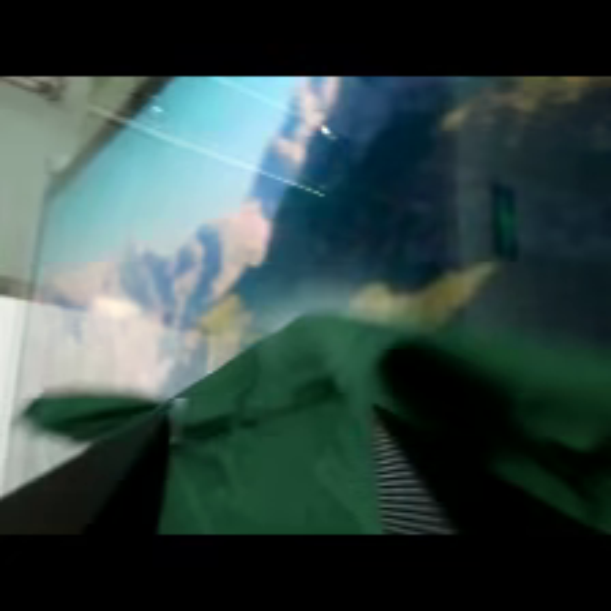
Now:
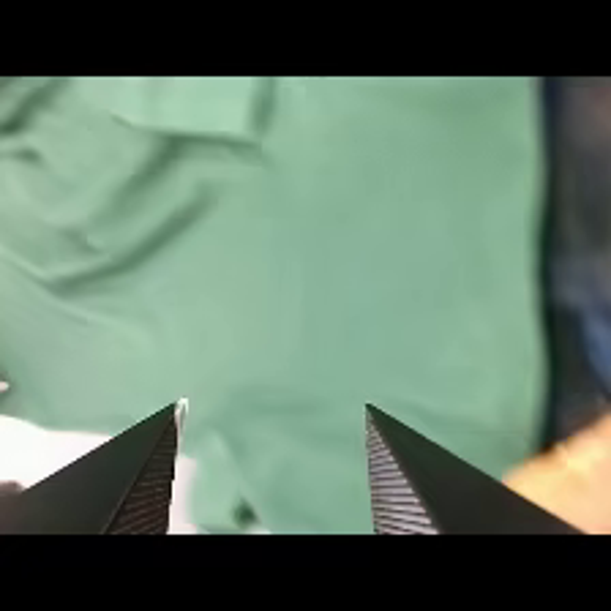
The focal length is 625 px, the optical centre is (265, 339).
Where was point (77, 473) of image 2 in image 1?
on the gripper
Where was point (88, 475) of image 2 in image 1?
on the gripper
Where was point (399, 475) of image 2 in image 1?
on the gripper
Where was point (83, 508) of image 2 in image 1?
on the gripper
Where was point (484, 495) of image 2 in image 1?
on the gripper
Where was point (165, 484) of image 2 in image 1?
on the gripper
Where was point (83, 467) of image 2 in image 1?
on the gripper
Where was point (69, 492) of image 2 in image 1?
on the gripper
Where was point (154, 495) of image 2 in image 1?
on the gripper
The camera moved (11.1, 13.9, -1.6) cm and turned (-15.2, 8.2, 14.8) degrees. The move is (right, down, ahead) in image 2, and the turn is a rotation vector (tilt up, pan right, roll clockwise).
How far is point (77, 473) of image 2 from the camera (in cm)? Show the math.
In image 1: it moves with the camera, so can't triangulate
Depth ≈ 12.1 cm
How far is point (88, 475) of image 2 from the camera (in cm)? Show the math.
In image 1: it moves with the camera, so can't triangulate
Depth ≈ 11.9 cm
